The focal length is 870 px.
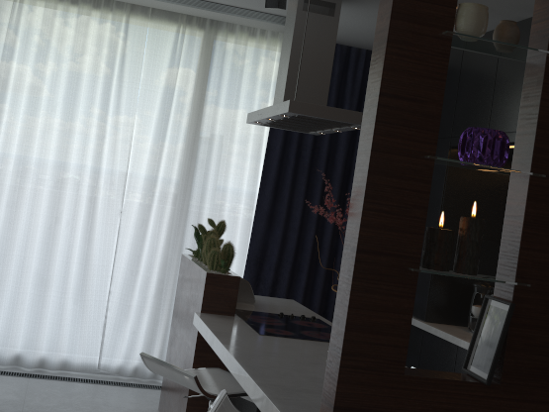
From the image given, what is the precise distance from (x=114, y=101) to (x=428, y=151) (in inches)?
161

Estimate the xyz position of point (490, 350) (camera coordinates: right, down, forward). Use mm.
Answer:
(576, 384, 2343)

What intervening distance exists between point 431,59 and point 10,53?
420 centimetres

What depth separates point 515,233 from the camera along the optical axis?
7.72ft

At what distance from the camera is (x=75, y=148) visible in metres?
6.00

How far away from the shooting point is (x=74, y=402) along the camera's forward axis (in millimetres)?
5288

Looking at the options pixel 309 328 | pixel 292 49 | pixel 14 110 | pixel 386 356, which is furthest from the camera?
pixel 14 110

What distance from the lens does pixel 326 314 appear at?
636 centimetres

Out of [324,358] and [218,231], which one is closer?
[324,358]

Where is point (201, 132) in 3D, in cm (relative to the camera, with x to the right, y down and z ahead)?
(-52, -52, 617)

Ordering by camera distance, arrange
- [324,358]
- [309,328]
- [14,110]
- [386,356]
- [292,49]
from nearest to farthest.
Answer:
1. [386,356]
2. [324,358]
3. [309,328]
4. [292,49]
5. [14,110]

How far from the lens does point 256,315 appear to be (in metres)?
4.60

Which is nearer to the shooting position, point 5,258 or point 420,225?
point 420,225

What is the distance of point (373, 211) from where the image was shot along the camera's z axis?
2226 mm

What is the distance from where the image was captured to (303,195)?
6.25m

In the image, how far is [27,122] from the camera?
230 inches

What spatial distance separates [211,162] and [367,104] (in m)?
3.97

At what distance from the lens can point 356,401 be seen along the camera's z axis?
2235 mm

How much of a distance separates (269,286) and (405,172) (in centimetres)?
405

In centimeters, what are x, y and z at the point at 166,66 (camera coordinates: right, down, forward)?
(-76, -98, 611)

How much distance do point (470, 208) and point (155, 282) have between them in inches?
161

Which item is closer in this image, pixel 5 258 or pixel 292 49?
pixel 292 49

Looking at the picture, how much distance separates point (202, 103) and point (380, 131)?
3.99 meters
